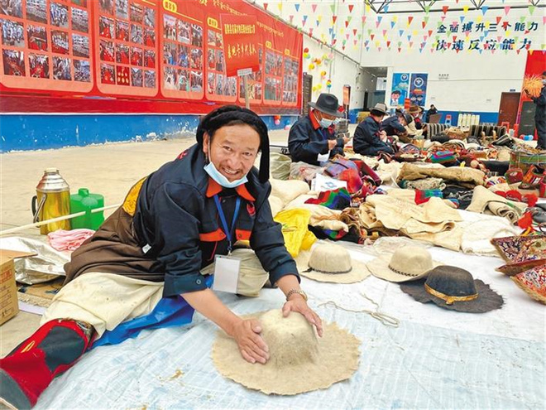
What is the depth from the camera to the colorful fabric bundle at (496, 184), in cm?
485.2
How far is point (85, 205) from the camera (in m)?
2.818
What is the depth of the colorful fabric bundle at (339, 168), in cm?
441.0
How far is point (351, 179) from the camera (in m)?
4.227
